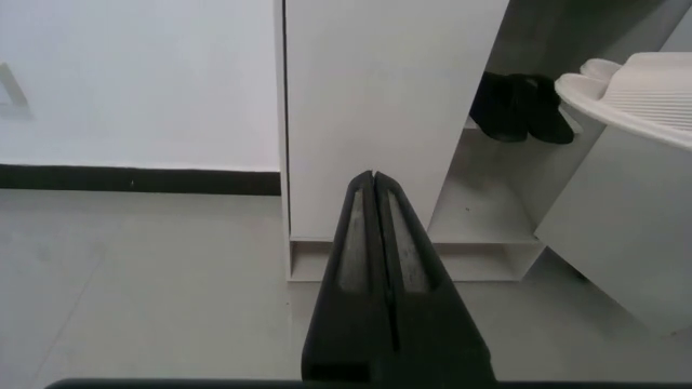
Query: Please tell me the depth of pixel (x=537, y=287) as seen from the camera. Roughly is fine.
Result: 55 cm
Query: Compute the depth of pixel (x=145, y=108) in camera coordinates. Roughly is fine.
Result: 52 cm
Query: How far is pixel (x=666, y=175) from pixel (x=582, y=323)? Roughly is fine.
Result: 27 cm
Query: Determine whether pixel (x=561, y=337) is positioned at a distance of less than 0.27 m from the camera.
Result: No
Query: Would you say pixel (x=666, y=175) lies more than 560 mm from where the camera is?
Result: No
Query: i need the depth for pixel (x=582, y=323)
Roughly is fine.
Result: 52 cm
